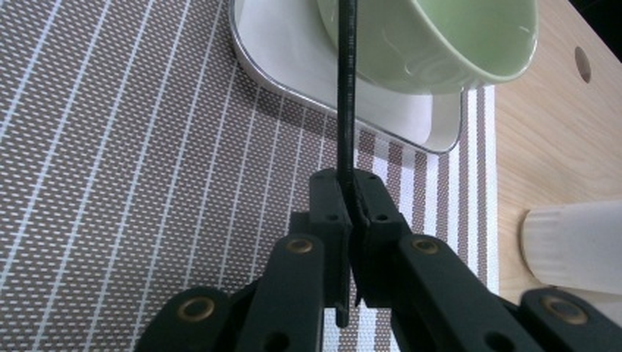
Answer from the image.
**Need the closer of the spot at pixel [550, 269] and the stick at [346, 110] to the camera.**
The stick at [346, 110], it seems.

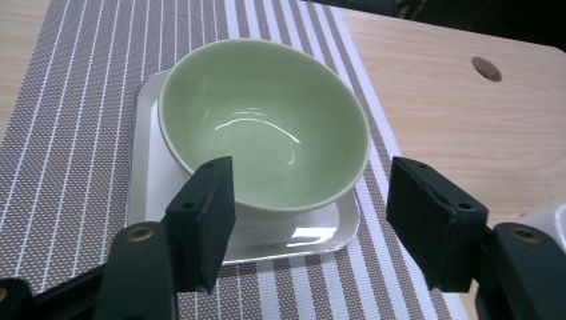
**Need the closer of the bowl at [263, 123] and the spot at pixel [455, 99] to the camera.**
The bowl at [263, 123], it seems.

